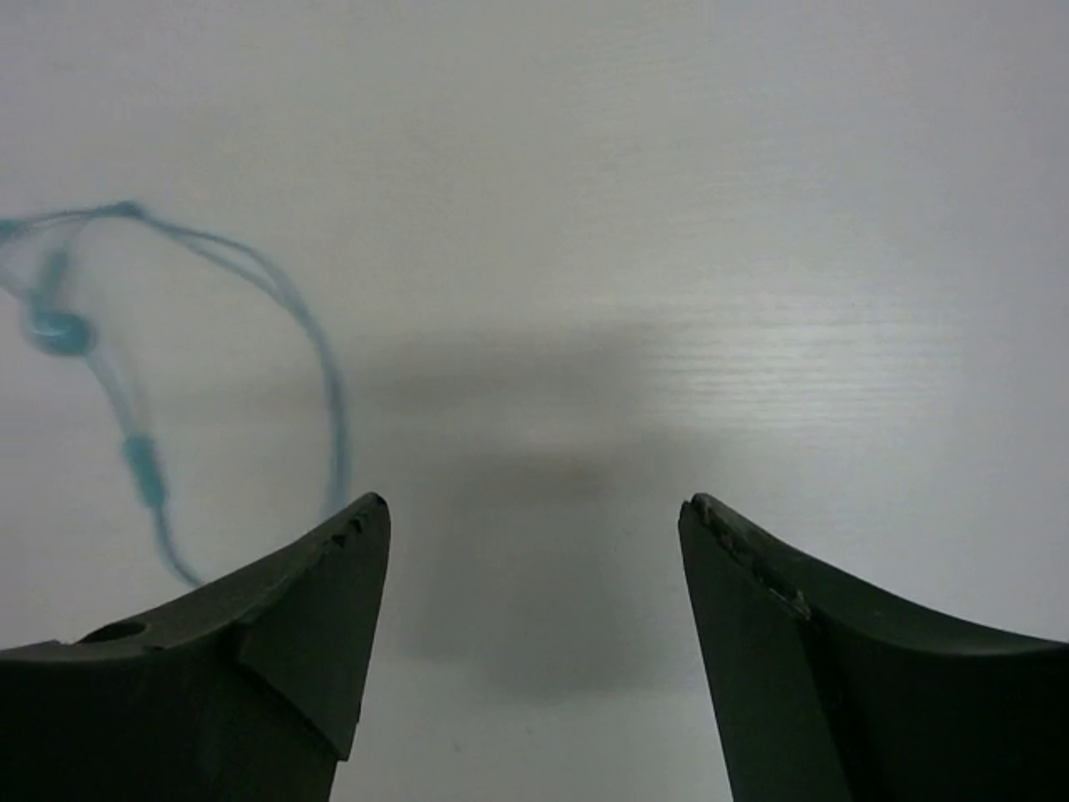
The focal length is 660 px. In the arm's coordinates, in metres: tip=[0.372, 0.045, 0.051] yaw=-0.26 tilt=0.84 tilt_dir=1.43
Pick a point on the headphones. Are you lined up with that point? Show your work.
Headphones: pixel (60, 333)
Spot straight below the gripper: (560, 471)
Gap right in the image ≈ -0.182 m
Gap up in the image ≈ 0.049 m
Image right, in the arm's axes = (cos(yaw), sin(yaw)) = (cos(-0.26), sin(-0.26)) = (0.966, -0.257)
Image up, in the arm's axes = (-sin(yaw), cos(yaw)) = (0.257, 0.966)
Move = gap right × image right + gap up × image up = -0.182 × (0.966, -0.257) + 0.049 × (0.257, 0.966) = (-0.163, 0.094) m
New position = tip + move = (0.372, 0.045) + (-0.163, 0.094) = (0.209, 0.139) m
Length of the move = √((-0.163)² + 0.094²) = 0.188 m
Lined up (within 0.02 m)? 0.188 ≥ 0.02, so no
